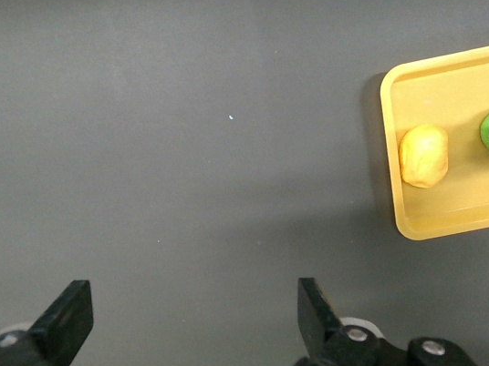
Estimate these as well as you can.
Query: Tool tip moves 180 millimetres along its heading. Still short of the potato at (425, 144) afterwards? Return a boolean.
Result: True
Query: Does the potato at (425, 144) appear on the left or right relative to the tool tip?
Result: right
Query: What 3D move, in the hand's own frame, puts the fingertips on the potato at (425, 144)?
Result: Right: 296 millimetres / up: 68 millimetres / forward: 328 millimetres
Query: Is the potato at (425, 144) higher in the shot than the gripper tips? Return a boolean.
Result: True
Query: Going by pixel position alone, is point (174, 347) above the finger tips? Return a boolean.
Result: False
